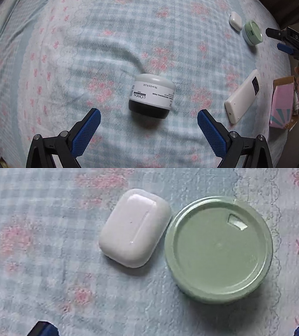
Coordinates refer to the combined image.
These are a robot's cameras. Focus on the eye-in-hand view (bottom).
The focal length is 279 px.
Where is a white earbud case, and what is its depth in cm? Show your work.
Pixel: (134, 227)
Opposite edges: (115, 261), (154, 194)
Size in the image = √((154 − 115)² + (261 − 194)²) = 78 px
Actual size ≈ 5.8 cm
Distance from the camera = focal length × actual size ÷ size in the image = 279 × 5.8 ÷ 78 = 20.7 cm
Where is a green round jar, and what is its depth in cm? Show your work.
Pixel: (219, 250)
Opposite edges: (197, 199), (240, 299)
Size in the image = √((240 − 197)² + (299 − 199)²) = 109 px
Actual size ≈ 6.9 cm
Distance from the camera = focal length × actual size ÷ size in the image = 279 × 6.9 ÷ 109 = 17.7 cm
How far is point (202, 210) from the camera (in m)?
0.18
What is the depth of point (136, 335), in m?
0.20
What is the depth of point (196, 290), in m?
0.17
